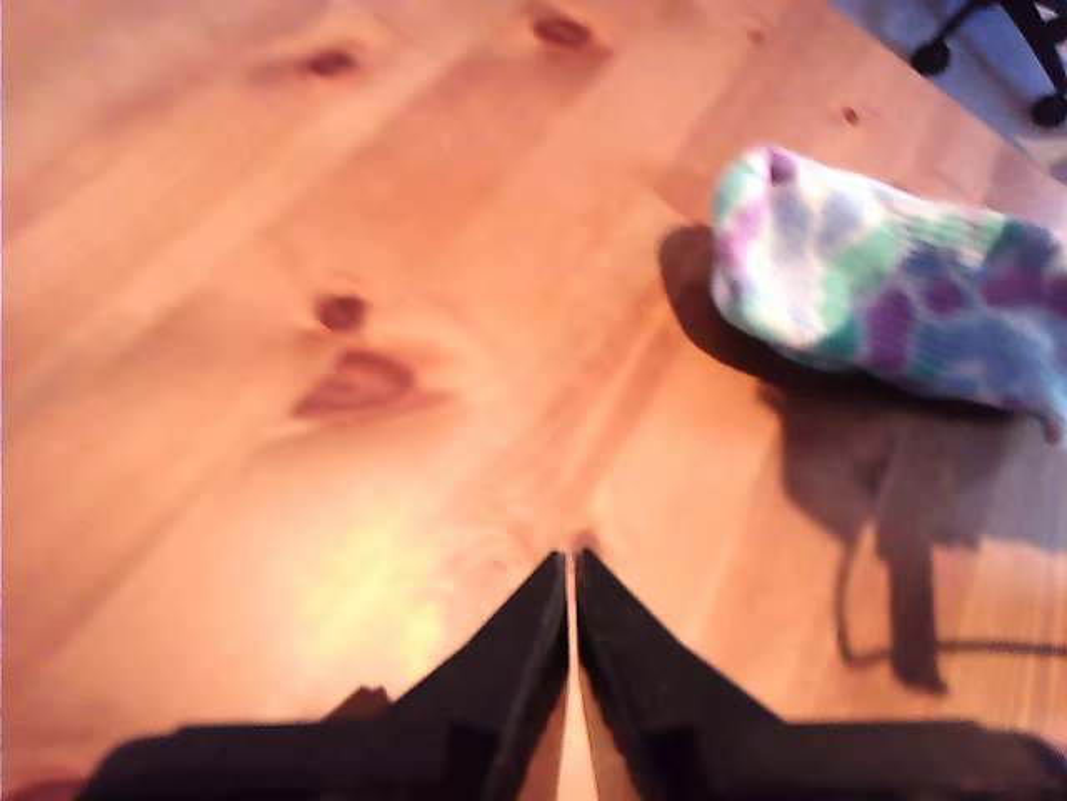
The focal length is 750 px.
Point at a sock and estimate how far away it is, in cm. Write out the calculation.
Pixel: (939, 299)
Edge pixels: (871, 372), (925, 200)
Size in the image = √((925 − 871)² + (372 − 200)²) = 180 px
Real size ≈ 7.0 cm
Depth = focal length × real size ÷ size in the image = 750 × 7.0 ÷ 180 = 29.2 cm
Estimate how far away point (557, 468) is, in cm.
25.3
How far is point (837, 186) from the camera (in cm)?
28.4
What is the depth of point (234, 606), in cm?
20.3
